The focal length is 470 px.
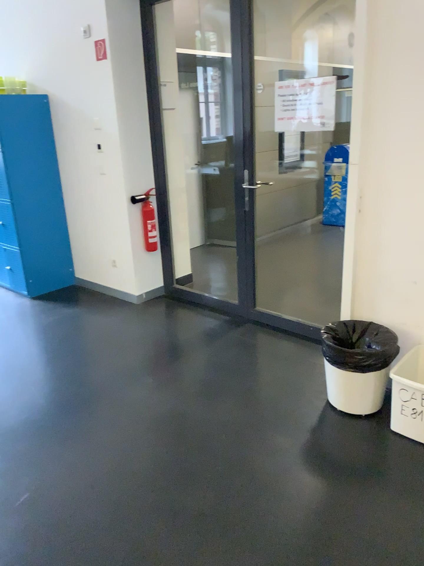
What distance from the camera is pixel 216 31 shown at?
15.3 feet

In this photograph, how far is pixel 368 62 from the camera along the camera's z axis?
2.28 metres

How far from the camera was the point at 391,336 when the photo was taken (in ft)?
8.14

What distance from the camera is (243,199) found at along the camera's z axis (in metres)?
3.39

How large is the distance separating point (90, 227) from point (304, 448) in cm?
287

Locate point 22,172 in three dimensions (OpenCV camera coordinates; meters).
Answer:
(-1.62, -0.89, 4.03)

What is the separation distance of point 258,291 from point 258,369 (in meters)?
1.26

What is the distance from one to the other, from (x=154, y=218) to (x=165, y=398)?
1809 mm

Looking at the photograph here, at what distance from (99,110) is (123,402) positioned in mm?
2350

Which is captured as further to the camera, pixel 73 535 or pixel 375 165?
pixel 375 165

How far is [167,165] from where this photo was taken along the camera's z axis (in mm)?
3992

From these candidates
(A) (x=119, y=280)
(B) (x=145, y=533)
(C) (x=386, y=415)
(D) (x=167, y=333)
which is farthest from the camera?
(A) (x=119, y=280)

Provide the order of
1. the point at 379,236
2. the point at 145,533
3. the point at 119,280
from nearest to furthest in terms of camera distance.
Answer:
the point at 145,533
the point at 379,236
the point at 119,280

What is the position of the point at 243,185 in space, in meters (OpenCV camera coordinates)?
(0.23, -0.65, 3.37)

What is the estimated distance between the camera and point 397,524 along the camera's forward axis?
1771 millimetres

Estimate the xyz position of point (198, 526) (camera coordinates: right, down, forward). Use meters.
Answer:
(-0.05, 0.95, 1.80)

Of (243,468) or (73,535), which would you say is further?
(243,468)

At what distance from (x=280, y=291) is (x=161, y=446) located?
6.98ft

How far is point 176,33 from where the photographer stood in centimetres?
447

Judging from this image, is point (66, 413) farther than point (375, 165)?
Yes

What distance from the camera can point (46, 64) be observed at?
4.05 m

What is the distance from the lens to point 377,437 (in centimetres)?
224

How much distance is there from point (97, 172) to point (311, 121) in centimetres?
191
